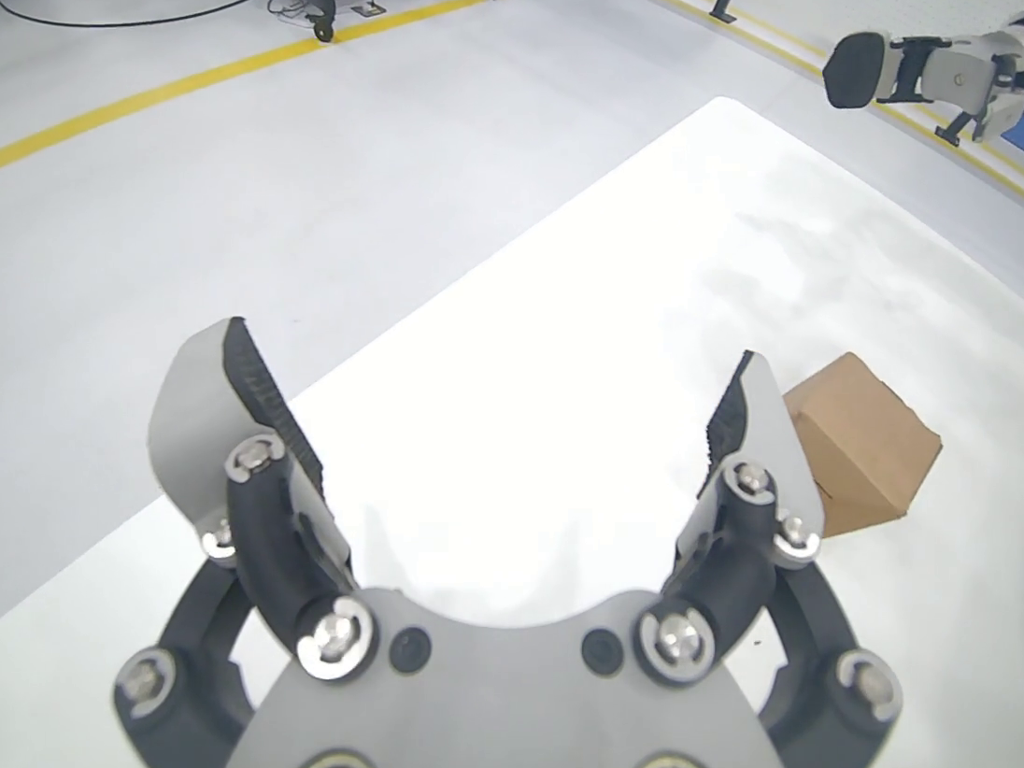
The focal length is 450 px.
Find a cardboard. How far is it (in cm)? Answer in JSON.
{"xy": [868, 449], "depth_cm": 26.6}
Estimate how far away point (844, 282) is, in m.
0.478
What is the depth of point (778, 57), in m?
2.479
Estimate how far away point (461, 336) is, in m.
0.343
